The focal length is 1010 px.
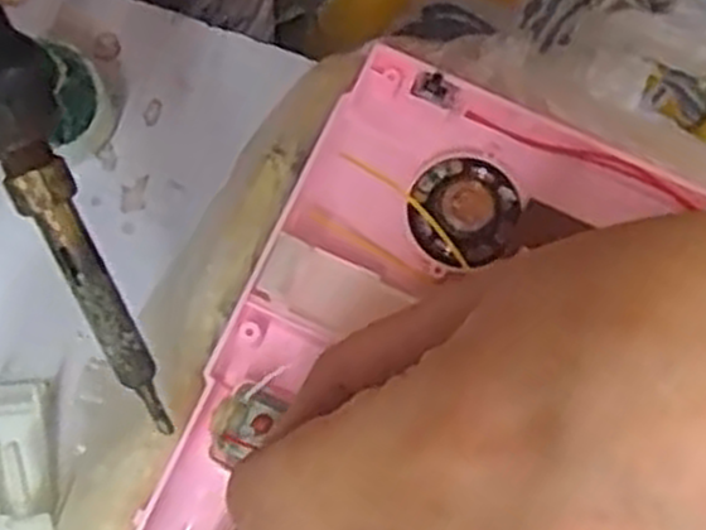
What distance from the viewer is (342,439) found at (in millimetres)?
157

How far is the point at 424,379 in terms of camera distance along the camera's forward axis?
6.07 inches

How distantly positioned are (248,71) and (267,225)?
0.238 feet

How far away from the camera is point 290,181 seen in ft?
0.824

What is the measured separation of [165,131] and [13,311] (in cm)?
6.8

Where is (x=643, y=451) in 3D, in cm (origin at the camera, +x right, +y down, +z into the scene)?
(4.3, 2.8, 14.8)

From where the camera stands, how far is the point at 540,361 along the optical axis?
0.151 metres

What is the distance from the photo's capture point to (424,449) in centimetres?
14.6

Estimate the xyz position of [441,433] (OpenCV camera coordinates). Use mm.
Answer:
(13, 25, 145)

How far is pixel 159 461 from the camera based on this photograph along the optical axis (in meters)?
0.232

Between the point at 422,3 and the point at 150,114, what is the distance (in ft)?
0.418

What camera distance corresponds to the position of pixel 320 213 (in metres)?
0.264

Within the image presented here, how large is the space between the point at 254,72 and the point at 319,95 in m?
0.044

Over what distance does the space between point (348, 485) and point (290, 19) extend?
2.956 feet

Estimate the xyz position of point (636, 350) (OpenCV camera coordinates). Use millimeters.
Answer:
(43, 13, 154)

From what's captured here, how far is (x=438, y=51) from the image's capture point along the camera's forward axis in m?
0.271

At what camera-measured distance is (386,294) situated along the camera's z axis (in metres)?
0.247

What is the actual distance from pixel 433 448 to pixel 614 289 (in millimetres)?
40
